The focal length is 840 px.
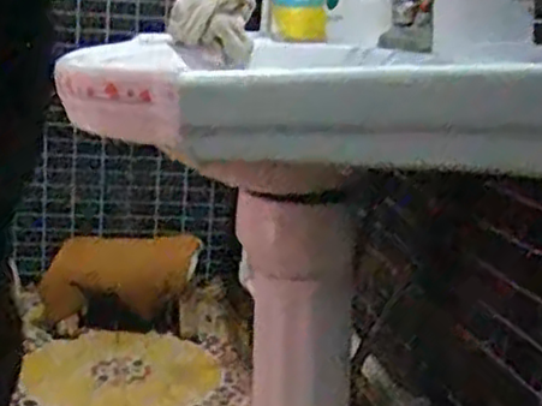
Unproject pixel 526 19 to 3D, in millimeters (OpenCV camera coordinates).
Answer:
(188, -135, 629)

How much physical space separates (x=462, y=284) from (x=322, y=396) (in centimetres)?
25.8

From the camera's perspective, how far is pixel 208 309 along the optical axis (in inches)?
80.05

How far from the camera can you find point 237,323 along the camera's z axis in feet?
6.568

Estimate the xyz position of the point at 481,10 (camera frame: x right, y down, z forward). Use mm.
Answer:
(157, -145, 639)

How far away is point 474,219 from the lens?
0.820 metres

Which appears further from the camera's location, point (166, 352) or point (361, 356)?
point (166, 352)

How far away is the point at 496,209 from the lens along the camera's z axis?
789mm

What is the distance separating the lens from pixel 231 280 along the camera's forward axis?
2019 millimetres

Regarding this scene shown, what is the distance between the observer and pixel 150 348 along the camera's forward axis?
6.019ft

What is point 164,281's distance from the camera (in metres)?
2.072

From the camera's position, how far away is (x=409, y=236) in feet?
2.935

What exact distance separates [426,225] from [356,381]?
221mm

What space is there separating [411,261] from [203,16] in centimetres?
38.7

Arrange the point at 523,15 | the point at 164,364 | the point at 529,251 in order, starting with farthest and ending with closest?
the point at 164,364
the point at 529,251
the point at 523,15

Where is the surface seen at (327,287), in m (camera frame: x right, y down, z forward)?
(0.067, 0.101, 1.003)

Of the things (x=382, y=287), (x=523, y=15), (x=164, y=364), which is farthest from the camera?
(x=164, y=364)

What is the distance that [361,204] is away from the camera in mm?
943

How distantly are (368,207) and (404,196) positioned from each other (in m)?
0.057

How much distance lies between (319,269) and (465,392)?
228mm

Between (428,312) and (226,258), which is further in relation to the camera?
(226,258)

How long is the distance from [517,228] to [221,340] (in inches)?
50.07

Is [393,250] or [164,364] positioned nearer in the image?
[393,250]
